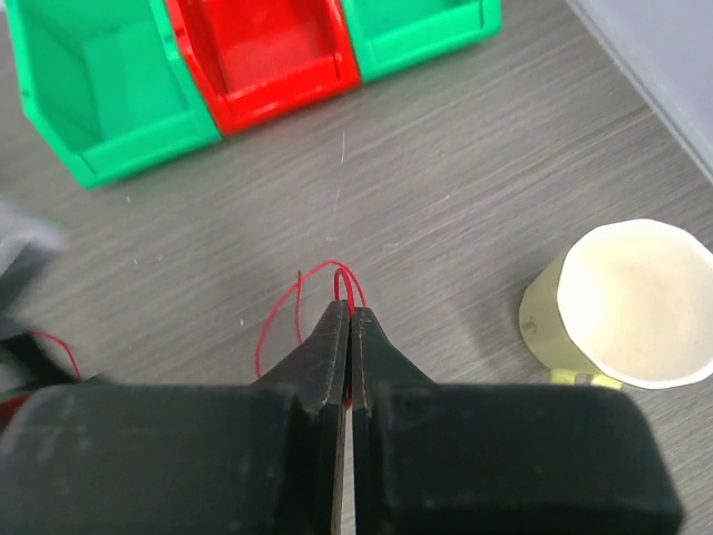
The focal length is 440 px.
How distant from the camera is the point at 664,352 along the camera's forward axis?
0.721 feet

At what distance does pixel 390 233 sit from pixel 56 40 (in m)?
0.33

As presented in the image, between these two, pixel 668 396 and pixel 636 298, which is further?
pixel 668 396

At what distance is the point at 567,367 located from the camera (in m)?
0.24

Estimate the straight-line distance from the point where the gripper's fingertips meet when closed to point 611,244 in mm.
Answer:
152

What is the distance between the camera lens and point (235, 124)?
34.5 cm

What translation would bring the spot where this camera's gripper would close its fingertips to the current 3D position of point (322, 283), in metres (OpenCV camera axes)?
(-0.025, -0.005, 0.190)

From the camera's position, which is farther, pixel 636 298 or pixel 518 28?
pixel 518 28

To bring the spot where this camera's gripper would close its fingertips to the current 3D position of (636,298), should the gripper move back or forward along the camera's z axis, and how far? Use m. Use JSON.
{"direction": "forward", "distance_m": 0.097}

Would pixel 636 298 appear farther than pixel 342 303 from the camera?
Yes

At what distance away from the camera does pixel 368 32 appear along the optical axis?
0.39m

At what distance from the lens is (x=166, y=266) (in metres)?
0.35

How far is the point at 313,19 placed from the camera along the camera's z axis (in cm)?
39.6

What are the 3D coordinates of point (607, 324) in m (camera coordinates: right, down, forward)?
(0.156, 0.036, 0.270)

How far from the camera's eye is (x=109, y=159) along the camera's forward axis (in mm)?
340

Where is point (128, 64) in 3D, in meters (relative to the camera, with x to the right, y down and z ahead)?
(-0.215, -0.190, 0.405)

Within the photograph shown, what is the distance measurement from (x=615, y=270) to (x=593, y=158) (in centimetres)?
14.1

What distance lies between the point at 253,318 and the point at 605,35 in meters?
0.38

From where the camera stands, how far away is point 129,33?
0.41m

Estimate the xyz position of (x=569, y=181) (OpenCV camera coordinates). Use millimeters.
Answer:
(166, -67, 340)

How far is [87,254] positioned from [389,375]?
36.5cm

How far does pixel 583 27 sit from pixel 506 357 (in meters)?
0.29

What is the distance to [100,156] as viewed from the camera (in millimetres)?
336

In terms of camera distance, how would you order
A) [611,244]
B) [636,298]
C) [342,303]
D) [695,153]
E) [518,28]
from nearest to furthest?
[342,303]
[611,244]
[636,298]
[695,153]
[518,28]

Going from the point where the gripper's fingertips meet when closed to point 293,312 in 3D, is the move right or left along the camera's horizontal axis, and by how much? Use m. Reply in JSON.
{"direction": "left", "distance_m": 0.047}

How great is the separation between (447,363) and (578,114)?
0.752ft

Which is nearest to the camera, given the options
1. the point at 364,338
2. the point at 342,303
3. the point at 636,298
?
the point at 364,338
